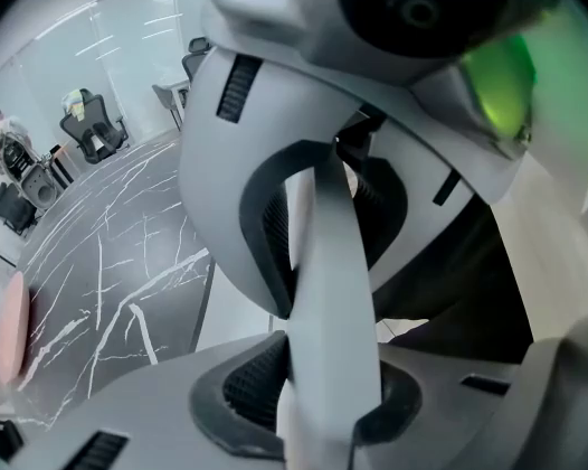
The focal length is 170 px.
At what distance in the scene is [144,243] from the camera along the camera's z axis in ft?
0.642

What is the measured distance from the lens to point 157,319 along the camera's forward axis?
142 millimetres

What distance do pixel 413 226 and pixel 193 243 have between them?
0.229m

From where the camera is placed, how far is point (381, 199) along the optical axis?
3.60 inches

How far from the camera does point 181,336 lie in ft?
0.446

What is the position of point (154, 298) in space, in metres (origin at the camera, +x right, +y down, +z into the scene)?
(-0.161, 0.069, 0.155)

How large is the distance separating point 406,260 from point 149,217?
32.7 cm

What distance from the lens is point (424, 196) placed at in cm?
8.7

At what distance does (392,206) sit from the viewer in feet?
0.295

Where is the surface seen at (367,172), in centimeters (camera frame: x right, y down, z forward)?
(4.3, -3.7, 9.3)

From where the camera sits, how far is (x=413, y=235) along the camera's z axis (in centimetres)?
8.8

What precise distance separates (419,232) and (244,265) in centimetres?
10.8

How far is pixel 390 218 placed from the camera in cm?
9.1

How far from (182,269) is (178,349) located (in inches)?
3.56

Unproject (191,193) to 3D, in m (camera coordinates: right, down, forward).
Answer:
(-0.065, -0.028, 0.099)

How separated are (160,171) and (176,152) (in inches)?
2.93

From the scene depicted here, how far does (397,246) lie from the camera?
0.089 metres

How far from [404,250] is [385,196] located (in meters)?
0.034
